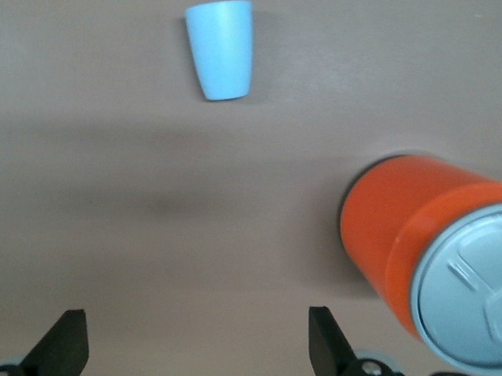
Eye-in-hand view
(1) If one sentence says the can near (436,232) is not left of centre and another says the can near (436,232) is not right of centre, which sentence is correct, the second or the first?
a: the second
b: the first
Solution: b
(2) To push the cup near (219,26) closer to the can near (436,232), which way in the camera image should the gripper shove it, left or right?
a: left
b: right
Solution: b
